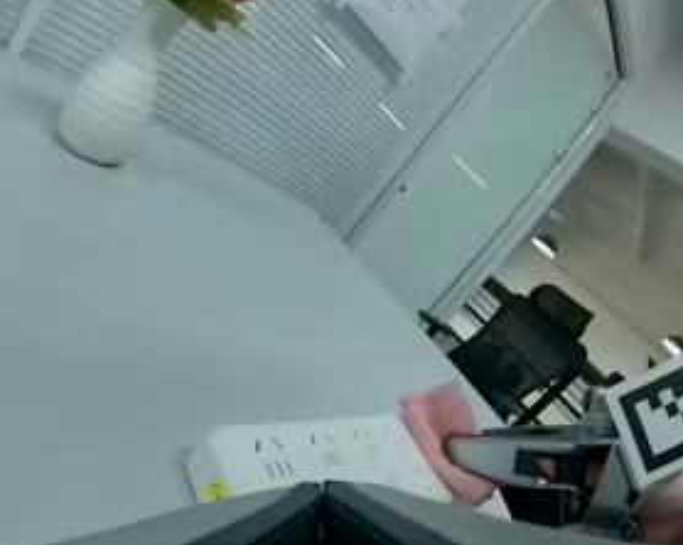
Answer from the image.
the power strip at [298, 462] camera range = 7 inches
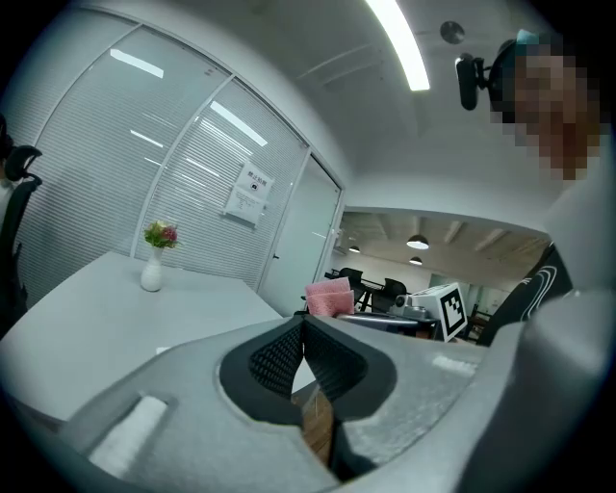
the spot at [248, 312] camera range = 27 inches
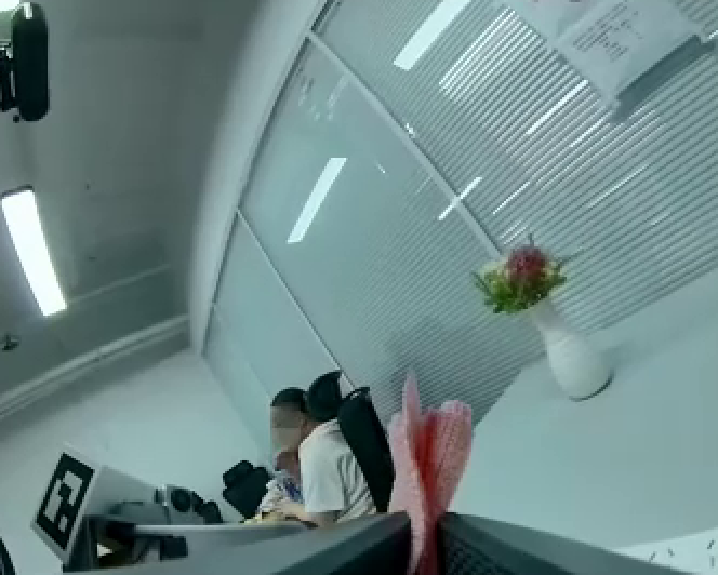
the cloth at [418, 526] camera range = 3 inches
